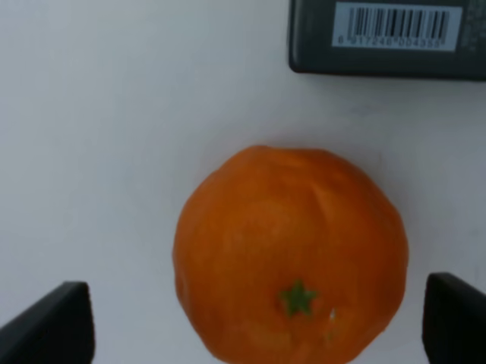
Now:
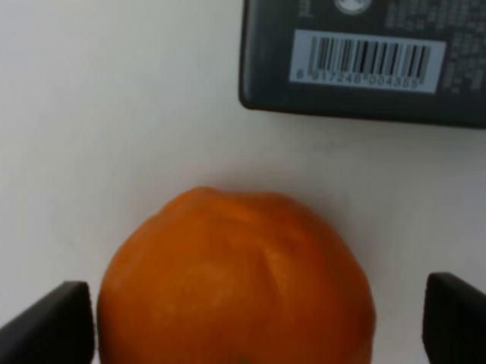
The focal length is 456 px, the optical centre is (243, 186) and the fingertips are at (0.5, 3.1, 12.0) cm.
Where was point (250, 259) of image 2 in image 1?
[303, 196]
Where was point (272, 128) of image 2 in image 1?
[315, 93]
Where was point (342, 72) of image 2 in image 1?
[376, 36]
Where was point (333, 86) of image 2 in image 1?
[369, 48]
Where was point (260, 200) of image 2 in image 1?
[308, 152]
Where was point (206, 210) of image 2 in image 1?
[264, 161]
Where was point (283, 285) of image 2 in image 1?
[331, 215]
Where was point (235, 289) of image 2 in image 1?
[291, 218]
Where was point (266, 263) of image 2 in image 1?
[317, 198]
